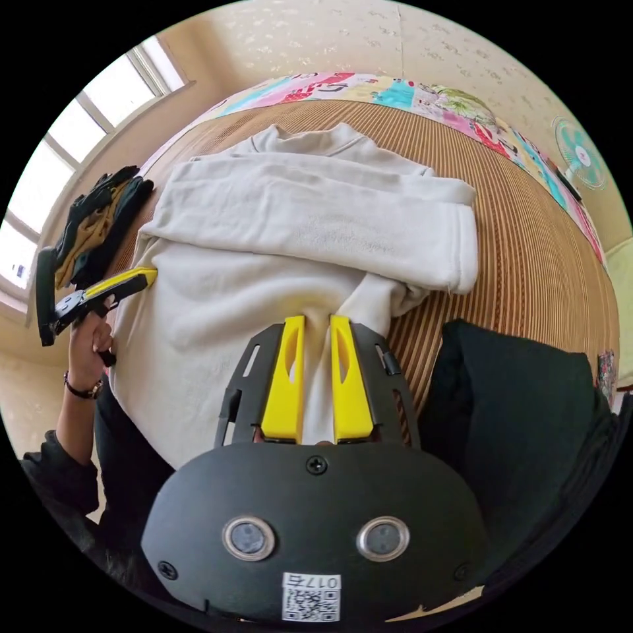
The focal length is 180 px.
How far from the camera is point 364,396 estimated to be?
7.1 cm

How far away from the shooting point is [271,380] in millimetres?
78

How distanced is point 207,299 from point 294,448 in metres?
0.142

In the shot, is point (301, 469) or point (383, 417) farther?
point (383, 417)

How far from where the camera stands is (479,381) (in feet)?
0.345

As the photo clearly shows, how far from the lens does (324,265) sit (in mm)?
139

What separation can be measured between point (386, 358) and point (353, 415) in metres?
0.035

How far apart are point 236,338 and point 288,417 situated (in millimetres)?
95

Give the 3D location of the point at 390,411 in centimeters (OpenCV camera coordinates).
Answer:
(2.9, 3.4, 6.5)

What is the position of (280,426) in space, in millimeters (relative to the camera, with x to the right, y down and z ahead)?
(-14, 38, 61)

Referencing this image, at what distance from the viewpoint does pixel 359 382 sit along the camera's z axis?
0.077m

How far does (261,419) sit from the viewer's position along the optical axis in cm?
6.3

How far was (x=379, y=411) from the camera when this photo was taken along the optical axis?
0.065 metres

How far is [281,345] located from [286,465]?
61 millimetres

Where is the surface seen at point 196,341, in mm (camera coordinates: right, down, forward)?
(-102, 15, 137)

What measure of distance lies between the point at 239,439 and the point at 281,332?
6.1 centimetres

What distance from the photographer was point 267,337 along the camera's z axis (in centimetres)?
10.0

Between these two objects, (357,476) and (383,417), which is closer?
(357,476)

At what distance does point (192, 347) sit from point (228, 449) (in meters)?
0.122

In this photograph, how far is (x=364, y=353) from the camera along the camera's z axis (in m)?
0.090
